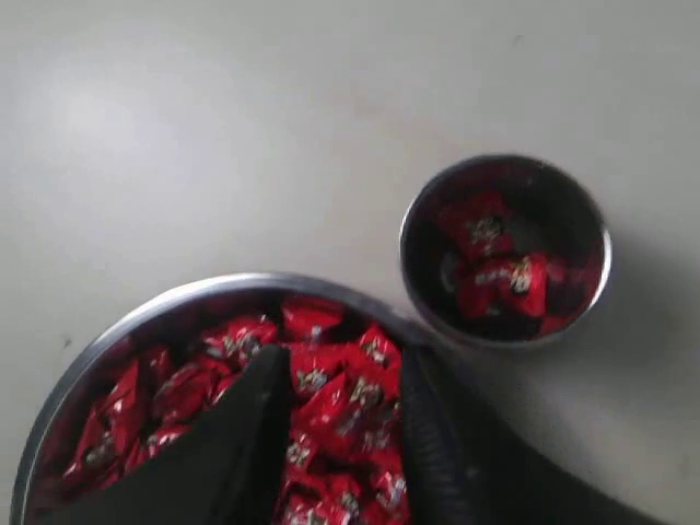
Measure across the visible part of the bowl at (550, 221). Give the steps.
Physical span ≈ 6.5 cm
Edge pixels: (400, 251), (610, 251)
Apparent span = 610 − 400 = 210 px
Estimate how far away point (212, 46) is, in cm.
29.9
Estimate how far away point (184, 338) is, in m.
0.262
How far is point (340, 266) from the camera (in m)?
0.265
